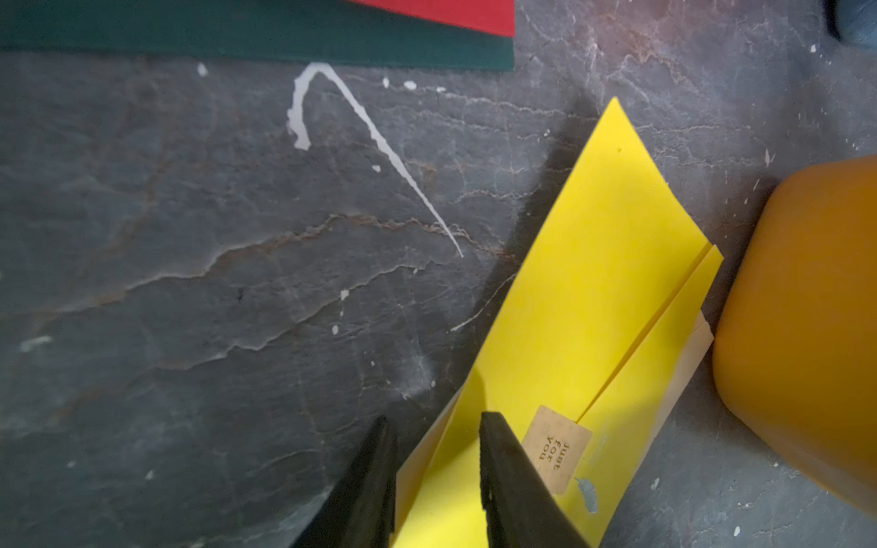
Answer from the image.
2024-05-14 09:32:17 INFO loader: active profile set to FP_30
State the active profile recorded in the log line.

FP_30

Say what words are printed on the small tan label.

just for you

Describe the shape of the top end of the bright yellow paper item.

a pointed corner

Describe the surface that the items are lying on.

dark grey, stone-like surface

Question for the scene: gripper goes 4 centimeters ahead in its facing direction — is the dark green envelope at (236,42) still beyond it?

nope

